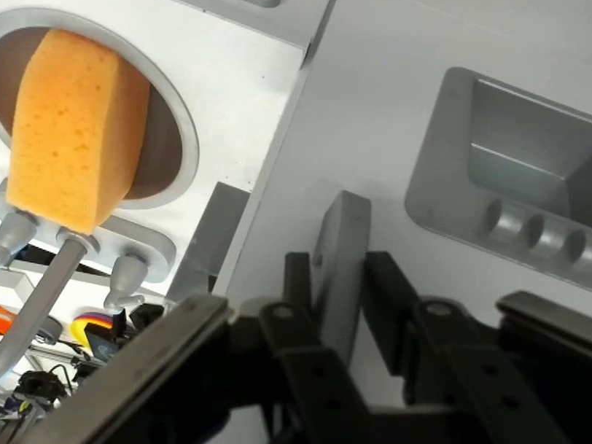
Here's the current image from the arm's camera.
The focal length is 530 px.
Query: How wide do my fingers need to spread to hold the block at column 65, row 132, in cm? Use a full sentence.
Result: From the image, the width of the block at column 65, row 132 is estimated at 8.3 centimeters.
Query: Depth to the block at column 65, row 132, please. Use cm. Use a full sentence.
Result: The distance from the camera to the block at column 65, row 132 is 30.5 centimeters.
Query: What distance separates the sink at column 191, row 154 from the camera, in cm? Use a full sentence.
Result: Measured from the camera, the sink at column 191, row 154 is 35.3 centimeters away.
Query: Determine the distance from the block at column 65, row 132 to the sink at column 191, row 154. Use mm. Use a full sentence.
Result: The distance of the block at column 65, row 132 from the sink at column 191, row 154 is about 82 millimeters.
